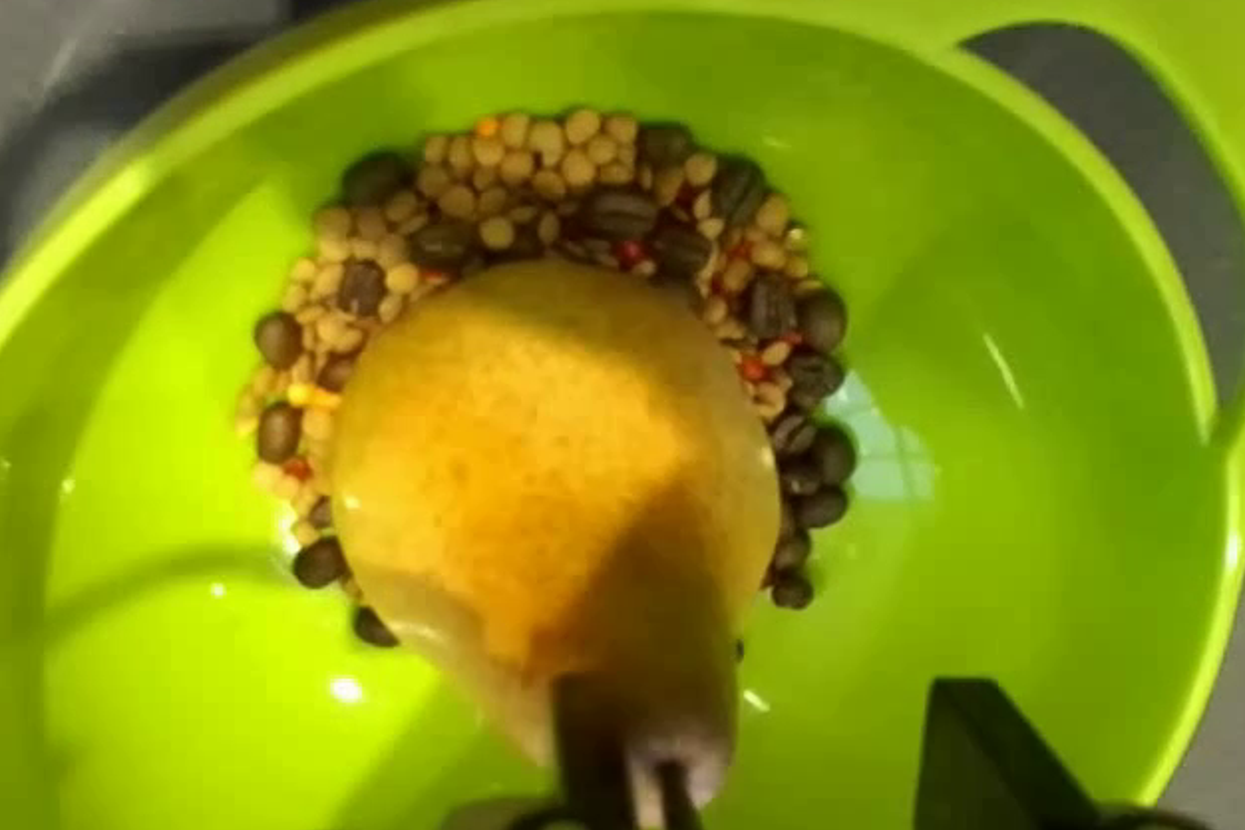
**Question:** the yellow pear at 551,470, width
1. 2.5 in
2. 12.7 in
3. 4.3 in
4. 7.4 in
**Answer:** 1. 2.5 in

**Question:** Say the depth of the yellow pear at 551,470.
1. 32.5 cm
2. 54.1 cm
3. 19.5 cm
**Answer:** 3. 19.5 cm

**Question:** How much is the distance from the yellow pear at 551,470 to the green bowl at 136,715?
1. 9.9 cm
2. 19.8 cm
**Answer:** 1. 9.9 cm

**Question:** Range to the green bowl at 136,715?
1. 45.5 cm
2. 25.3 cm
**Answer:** 2. 25.3 cm

